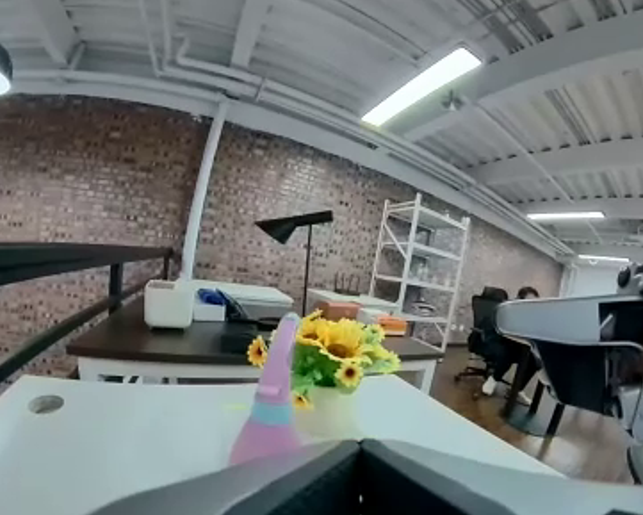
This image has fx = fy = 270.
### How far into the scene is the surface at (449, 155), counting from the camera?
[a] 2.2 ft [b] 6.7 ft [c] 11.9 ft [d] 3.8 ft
c

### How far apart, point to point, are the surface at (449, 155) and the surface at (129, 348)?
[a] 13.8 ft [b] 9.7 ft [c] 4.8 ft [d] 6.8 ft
a

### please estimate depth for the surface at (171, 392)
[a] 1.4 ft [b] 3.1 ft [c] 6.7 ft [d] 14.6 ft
a

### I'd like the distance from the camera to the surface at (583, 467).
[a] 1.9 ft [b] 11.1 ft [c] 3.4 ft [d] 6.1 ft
c

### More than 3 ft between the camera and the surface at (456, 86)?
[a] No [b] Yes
b

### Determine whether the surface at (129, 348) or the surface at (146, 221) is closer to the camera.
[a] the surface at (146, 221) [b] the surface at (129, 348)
b

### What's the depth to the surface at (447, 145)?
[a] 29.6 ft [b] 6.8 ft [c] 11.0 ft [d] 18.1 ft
c

